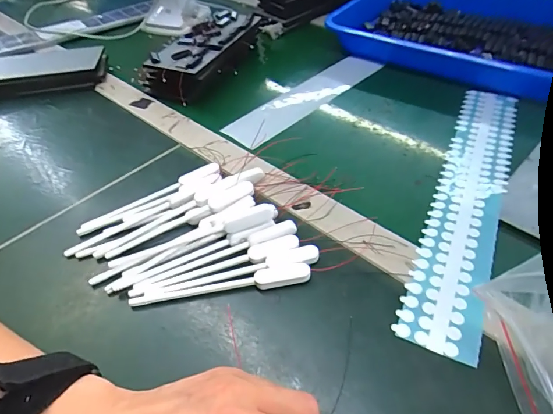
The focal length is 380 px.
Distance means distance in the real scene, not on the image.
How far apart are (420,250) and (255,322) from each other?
6.03 inches

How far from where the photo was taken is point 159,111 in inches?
19.89

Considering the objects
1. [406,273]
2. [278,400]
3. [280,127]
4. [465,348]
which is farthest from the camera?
[280,127]

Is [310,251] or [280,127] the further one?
[280,127]

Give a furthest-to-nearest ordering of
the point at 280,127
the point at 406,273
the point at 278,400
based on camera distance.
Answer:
the point at 280,127
the point at 406,273
the point at 278,400

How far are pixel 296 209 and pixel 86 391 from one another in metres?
0.23

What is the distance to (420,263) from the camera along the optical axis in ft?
1.05

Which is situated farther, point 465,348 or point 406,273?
point 406,273

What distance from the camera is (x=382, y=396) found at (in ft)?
0.82

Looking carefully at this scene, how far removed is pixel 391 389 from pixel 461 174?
0.787ft

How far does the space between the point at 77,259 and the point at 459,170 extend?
1.262 ft

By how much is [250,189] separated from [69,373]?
0.668ft

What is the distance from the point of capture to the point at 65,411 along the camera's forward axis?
191 millimetres

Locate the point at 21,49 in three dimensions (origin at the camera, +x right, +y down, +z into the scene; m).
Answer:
(-0.422, -0.261, 0.633)

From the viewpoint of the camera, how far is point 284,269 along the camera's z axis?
12.30 inches

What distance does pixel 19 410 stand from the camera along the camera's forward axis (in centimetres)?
18.3

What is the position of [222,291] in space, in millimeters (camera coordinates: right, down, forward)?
(-44, 68, 311)

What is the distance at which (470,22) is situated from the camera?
2.020 feet

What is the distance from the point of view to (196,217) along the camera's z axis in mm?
356

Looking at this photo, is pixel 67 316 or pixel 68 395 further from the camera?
pixel 67 316

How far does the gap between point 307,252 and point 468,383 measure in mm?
146

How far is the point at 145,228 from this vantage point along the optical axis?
354 mm

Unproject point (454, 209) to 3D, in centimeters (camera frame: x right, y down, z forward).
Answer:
(16.8, 0.2, 36.0)
